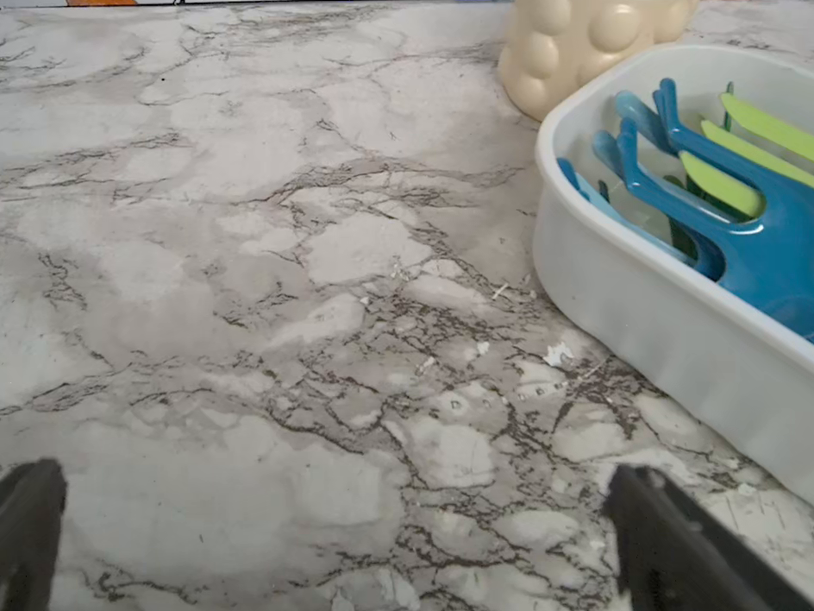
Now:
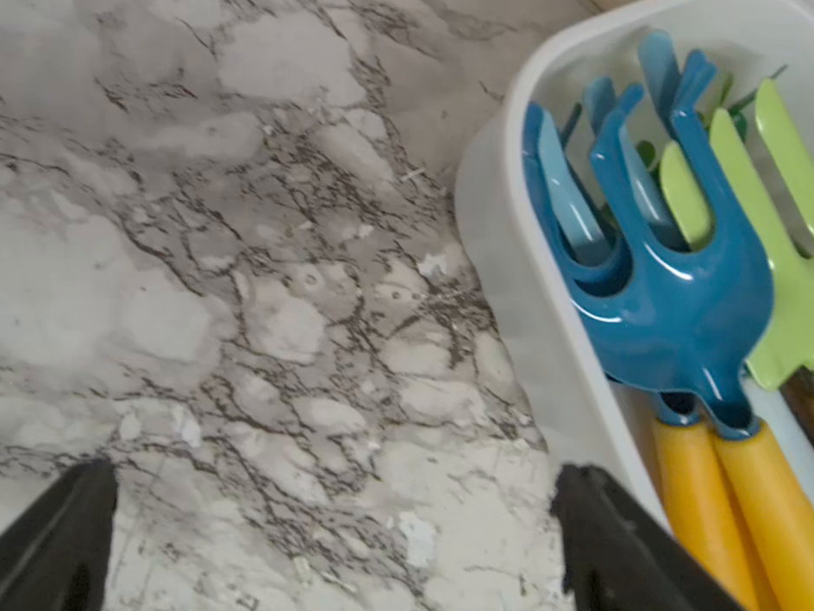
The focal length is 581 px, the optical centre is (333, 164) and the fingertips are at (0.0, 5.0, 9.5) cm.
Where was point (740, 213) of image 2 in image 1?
[774, 174]
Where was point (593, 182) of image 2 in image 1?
[646, 207]
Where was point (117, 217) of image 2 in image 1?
[264, 411]
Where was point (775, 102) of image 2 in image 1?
[740, 104]
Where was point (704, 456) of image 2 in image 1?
out of view
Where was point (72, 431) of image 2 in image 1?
out of view
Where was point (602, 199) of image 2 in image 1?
[662, 216]
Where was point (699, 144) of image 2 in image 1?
[703, 143]
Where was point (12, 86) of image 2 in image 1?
[149, 341]
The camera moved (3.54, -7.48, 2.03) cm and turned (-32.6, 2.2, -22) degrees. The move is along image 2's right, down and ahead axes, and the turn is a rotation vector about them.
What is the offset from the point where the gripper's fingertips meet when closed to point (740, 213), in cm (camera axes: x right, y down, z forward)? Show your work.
Same point in image 1: (774, 174)
Lens distortion: small
Corrected for the turn = (774, 174) rotated by (32.6, -2.2, 22) degrees = (798, 8)
Disparity in y = 8 - 213 = -205 px
Pixels from centre = 8 - 164 = -156 px
Depth = (focal length * move down - pixels from centre * move ahead) / disparity = (581 * (-7.48) - (-156) * 2.03) / (-205) = (-4345.88 - (-316.68)) / (-205) = -4029.2 / (-205) = 19.7 cm
Right of the camera: about 13.8 cm
Down from the camera: about 1.5 cm
From the fingertips = (right, down, depth) - fingertips = (13.8, 1.5, 19.7) - (0.0, 5.0, 9.5) = (13.8, -3.5, 10.2) cm
Would the fingertips close on that exact spot? no
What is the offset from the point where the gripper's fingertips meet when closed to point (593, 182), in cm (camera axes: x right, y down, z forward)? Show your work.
Same point in image 1: (646, 207)
Lens distortion: small
Corrected for the turn = (646, 207) rotated by (32.6, -2.2, 22) degrees = (662, -12)
Disparity in y = -12 - 182 = -194 px
Pixels from centre = -12 - 164 = -176 px
Depth = (focal length * move down - pixels from centre * move ahead) / disparity = (581 * (-7.48) - (-176) * 2.03) / (-194) = (-4345.88 - (-357.28)) / (-194) = -3988.6 / (-194) = 20.6 cm
Right of the camera = (x - centre x) * depth / focal length = (593 - 333) * 20.6 / 581 = 9.2 cm
Down from the camera = (y - centre y) * depth / focal length = (182 - 164) * 20.6 / 581 = 0.6 cm
From the fingertips = (right, down, depth) - fingertips = (9.2, 0.6, 20.6) - (0.0, 5.0, 9.5) = (9.2, -4.4, 11.1) cm
Would the fingertips close on that exact spot? no
